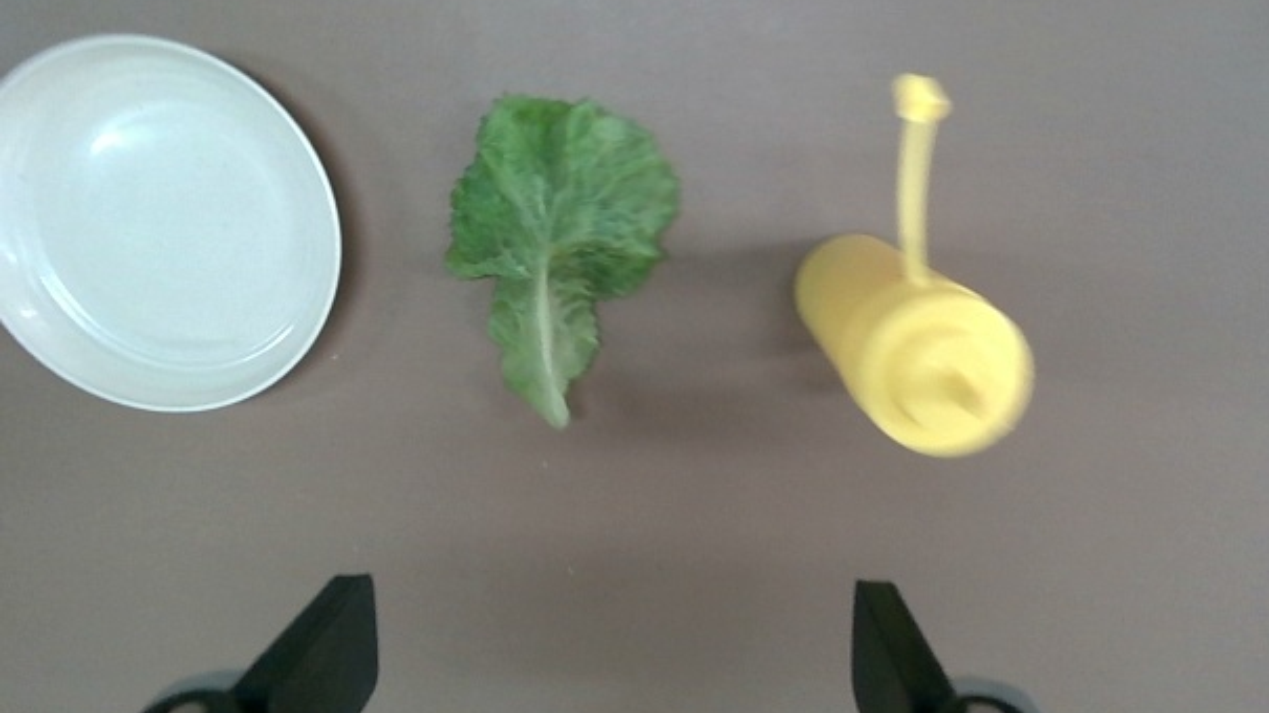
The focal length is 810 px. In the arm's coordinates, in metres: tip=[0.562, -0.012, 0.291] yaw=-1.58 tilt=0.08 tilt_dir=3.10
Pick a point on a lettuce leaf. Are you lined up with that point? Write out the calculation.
Lettuce leaf: pixel (567, 198)
Where the gripper would land: (653, 305)
Gap right in the image ≈ -0.045 m
Gap up in the image ≈ 0.062 m
Image right, in the arm's axes = (cos(yaw), sin(yaw)) = (cos(-1.58), sin(-1.58)) = (-0.009, -1.000)
Image up, in the arm's axes = (-sin(yaw), cos(yaw)) = (1.000, -0.009)
Move = gap right × image right + gap up × image up = -0.045 × (-0.009, -1.000) + 0.062 × (1.000, -0.009) = (0.062, 0.044) m
New position = tip + move = (0.562, -0.012) + (0.062, 0.044) = (0.624, 0.032) m
Length of the move = √(0.062² + 0.044²) = 0.076 m
Lined up (within 0.02 m)? 0.076 ≥ 0.02, so no
